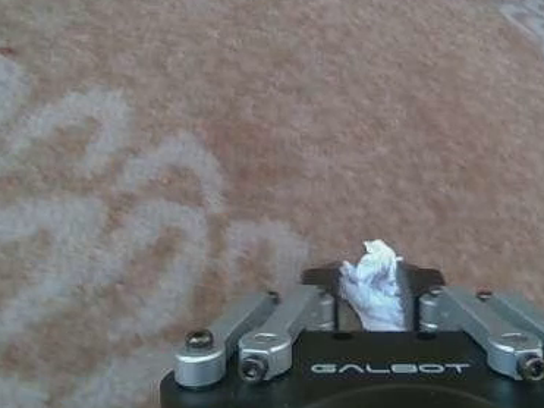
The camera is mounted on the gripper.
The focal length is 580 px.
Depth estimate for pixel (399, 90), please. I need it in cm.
Roughly 32.7 cm from the viewpoint.

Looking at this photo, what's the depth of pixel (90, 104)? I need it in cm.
Maybe 23.0 cm.

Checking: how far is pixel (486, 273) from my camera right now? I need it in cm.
It's 26.2 cm away.

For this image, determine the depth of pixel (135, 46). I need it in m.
Looks like 0.259 m.

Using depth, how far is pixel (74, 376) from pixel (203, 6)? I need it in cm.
Best guess: 19.7 cm.

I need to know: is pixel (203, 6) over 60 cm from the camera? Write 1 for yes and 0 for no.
0

